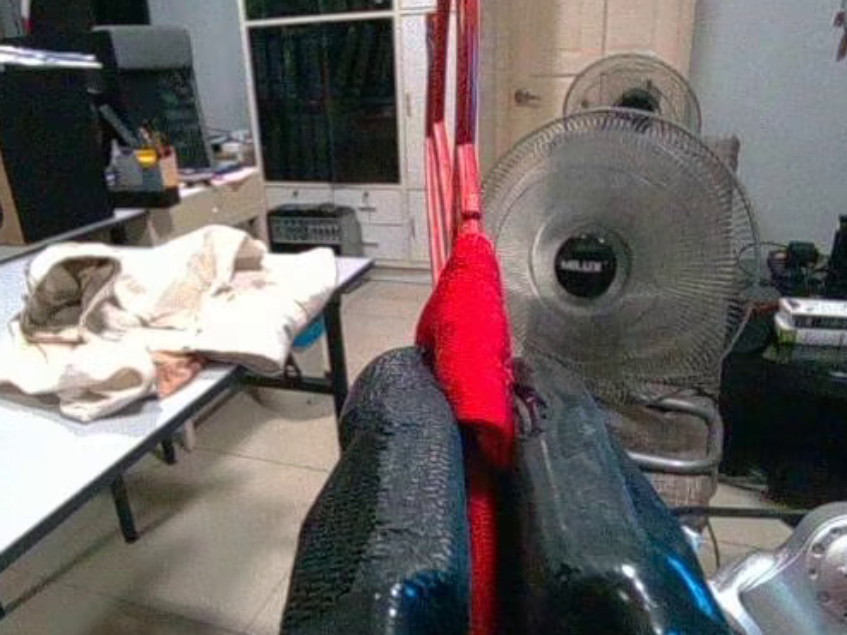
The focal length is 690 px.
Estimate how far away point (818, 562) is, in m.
0.350
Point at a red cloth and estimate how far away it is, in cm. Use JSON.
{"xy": [462, 326], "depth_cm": 8.7}
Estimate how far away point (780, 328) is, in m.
1.591
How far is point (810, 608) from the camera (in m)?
0.349
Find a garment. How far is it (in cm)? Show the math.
Location: (107, 313)
Edge pixels: (1, 340), (324, 303)
Size in pixels = √((324 − 1)² + (340 − 303)²) = 325 px
Real size ≈ 40.6 cm
Distance from the camera = focal length × real size / size in pixels = 690 × 40.6 / 325 = 86.2 cm
